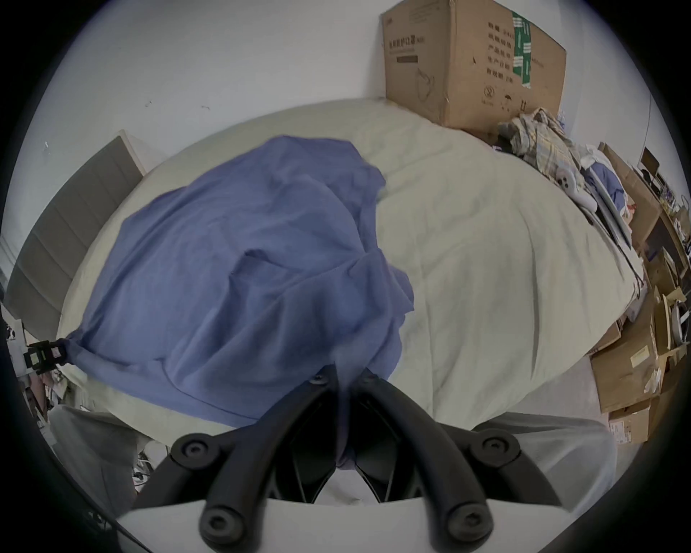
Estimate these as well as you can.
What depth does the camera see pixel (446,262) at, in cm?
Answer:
18.4 cm
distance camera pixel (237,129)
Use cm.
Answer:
65.8 cm
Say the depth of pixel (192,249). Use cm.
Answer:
22.0 cm
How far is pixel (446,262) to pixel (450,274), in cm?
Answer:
1.3 cm
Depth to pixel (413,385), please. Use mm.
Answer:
133 mm
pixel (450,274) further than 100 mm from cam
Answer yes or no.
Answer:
Yes
